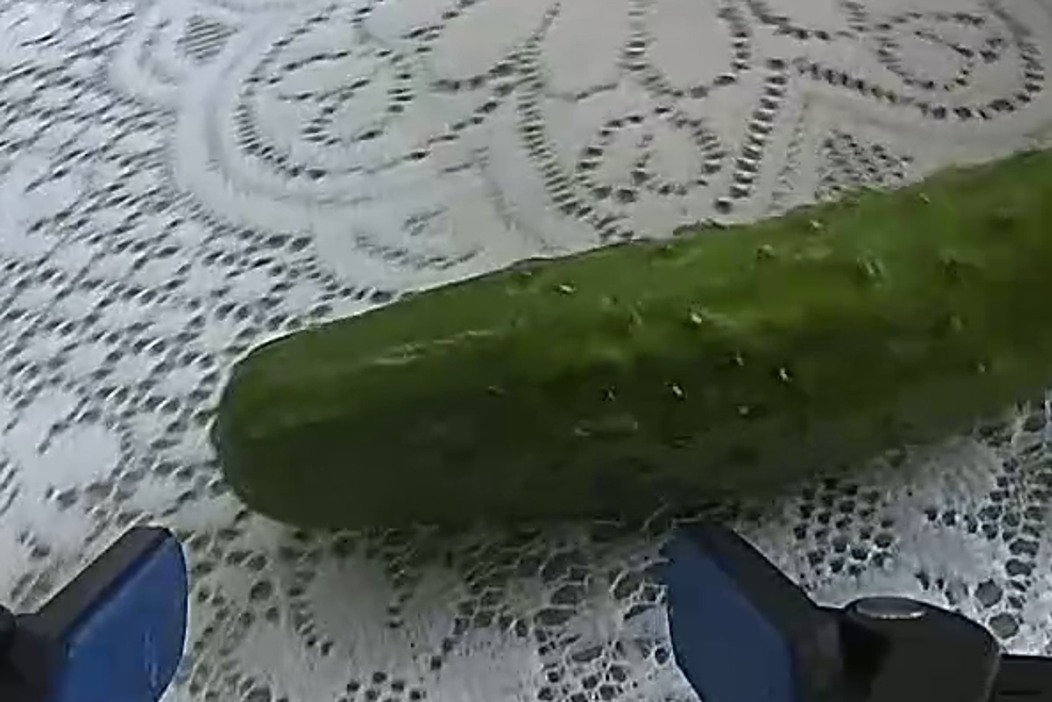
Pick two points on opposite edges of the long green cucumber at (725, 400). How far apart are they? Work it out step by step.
Actual span: about 3.8 cm
Edge pixels: (689, 231), (746, 494)
Span in the image = sqrt((746 - 689)^2 + (494 - 231)^2) = 269 px
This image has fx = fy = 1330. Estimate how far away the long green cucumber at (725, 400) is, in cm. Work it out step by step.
Depth = focal length * actual span / span in the image = 1330 * 3.8 / 269 = 18.8 cm
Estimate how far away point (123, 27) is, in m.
0.324
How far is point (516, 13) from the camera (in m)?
0.295
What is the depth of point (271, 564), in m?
0.209
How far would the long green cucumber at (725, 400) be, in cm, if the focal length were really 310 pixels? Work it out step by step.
Depth = focal length * actual span / span in the image = 310 * 3.8 / 269 = 4.4 cm
